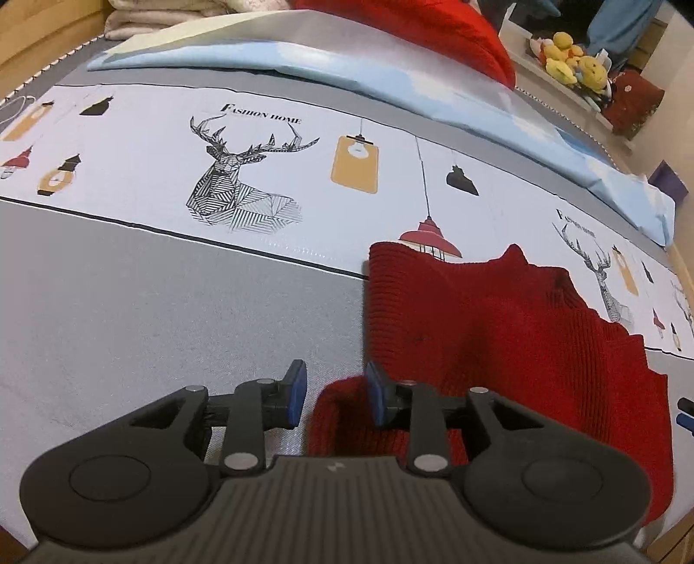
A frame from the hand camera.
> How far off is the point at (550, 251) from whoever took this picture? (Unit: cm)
42.3
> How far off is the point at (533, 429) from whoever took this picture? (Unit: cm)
6.5
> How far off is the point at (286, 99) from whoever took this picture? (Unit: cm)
46.8
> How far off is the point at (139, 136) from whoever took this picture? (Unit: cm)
34.6
